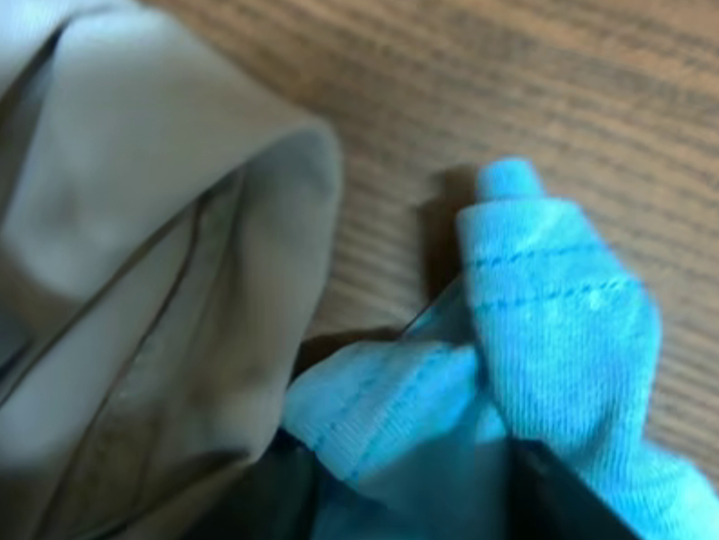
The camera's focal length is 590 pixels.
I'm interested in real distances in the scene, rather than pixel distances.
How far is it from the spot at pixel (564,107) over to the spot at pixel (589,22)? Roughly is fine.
My estimate is 2 cm.
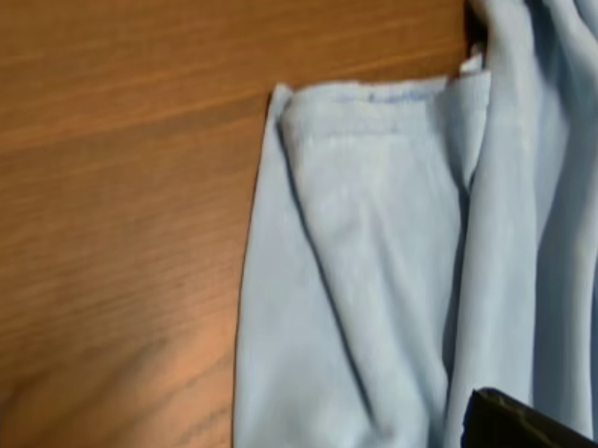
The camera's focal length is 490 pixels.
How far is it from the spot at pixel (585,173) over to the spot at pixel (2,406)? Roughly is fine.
My estimate is 28 cm.
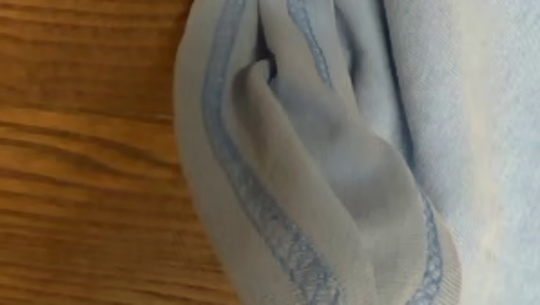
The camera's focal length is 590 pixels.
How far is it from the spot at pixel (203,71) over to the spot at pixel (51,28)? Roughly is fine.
My estimate is 5 cm.
